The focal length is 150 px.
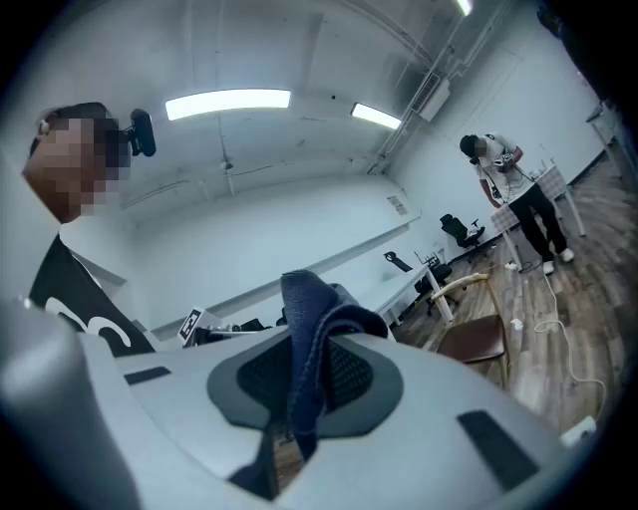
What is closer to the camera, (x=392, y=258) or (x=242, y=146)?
(x=242, y=146)

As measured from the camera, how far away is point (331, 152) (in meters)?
2.554

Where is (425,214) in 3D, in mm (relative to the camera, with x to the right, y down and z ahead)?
(2931, -1047, 3283)

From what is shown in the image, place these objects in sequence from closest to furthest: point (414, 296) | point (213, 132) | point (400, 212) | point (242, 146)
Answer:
point (213, 132), point (242, 146), point (414, 296), point (400, 212)

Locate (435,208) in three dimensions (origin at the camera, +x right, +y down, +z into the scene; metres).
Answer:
(3.038, -1.144, 3.012)

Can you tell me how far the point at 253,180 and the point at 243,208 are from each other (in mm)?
508

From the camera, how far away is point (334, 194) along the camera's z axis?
271.8 cm

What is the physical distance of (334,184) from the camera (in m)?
2.849

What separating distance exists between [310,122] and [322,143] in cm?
50.0

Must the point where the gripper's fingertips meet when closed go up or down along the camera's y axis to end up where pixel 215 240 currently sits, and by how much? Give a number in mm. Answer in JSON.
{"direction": "up", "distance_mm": 246}

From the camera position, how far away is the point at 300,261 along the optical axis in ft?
6.569

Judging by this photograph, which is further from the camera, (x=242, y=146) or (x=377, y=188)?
(x=377, y=188)

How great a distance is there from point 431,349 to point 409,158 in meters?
4.105

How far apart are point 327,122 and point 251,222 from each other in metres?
2.005

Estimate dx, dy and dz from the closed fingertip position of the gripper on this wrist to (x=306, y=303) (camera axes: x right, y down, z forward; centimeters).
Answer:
(0.4, -2.3, -1.6)

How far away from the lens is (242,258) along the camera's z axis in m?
1.798

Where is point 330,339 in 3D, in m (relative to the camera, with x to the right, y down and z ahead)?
(0.011, 0.050, 0.083)

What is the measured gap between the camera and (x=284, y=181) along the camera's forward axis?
2.517 meters

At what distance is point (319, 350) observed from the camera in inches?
3.36

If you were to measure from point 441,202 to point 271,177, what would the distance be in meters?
3.780

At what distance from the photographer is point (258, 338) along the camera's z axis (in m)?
0.078

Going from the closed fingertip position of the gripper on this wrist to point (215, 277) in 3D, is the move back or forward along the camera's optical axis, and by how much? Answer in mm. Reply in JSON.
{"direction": "forward", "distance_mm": 1511}

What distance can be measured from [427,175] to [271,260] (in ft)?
13.064

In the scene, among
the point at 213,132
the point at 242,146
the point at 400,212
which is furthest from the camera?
the point at 400,212

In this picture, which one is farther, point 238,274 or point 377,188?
point 377,188

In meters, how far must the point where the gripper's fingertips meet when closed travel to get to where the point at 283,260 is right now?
1.867

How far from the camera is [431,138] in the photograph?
2386mm
